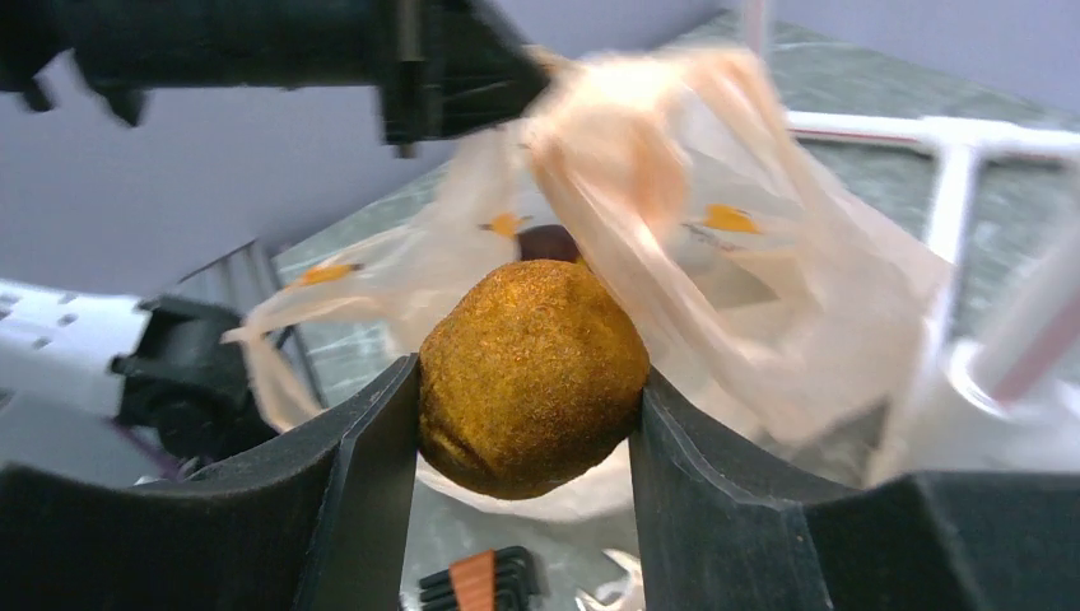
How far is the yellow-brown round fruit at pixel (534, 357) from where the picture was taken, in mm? It's roughly 117 mm from the lens.
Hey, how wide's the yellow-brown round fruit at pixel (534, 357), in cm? That'd be about 5.5 cm.
